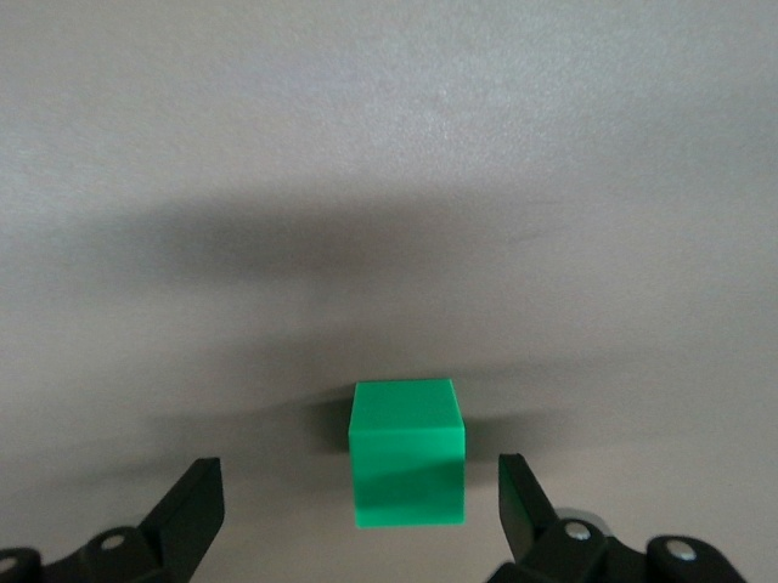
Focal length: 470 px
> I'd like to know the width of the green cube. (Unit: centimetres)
3.4 centimetres
